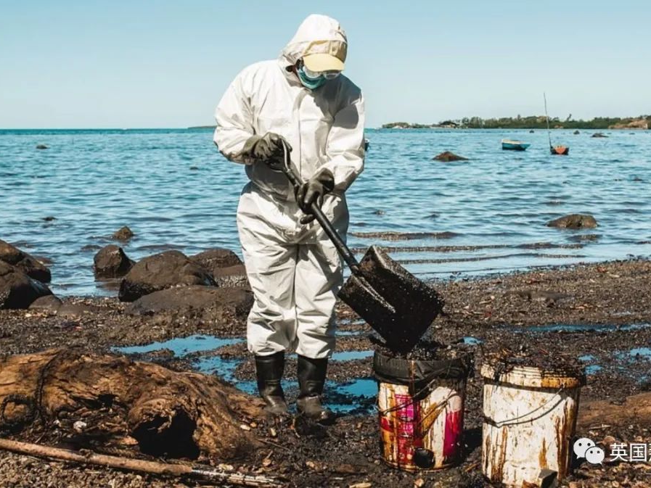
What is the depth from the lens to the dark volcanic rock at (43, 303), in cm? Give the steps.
Opposite edges: (33, 301), (62, 304)
Real size parallel to the image plane ≈ 35.1 cm
Apparent size = √((62 − 33)² + (304 − 301)²) = 29 px
Focal length ≈ 820 px
Depth = focal length × real size ÷ apparent size = 820 × 35.1 ÷ 29 = 992.5 cm
